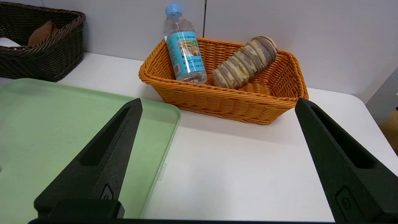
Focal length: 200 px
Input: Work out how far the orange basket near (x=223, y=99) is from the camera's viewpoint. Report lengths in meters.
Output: 0.346 m.
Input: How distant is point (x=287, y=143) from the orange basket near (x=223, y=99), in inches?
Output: 5.8 in.
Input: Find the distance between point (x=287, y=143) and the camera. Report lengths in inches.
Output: 14.7 in.
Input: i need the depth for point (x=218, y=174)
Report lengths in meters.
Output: 0.316 m.
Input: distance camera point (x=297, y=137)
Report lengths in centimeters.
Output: 38.7 cm.
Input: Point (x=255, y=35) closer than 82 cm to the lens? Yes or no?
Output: Yes.
